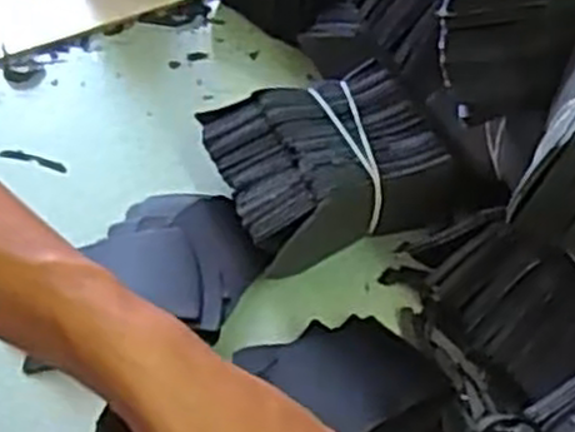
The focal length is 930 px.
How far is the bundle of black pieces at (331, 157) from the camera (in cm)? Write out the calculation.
Opposite edges: (236, 213), (440, 136)
Real span: about 15.7 cm
Apparent span = sqrt((440 - 236)^2 + (213 - 136)^2) = 218 px
Depth = focal length * real span / apparent span = 930 * 15.7 / 218 = 67.0 cm
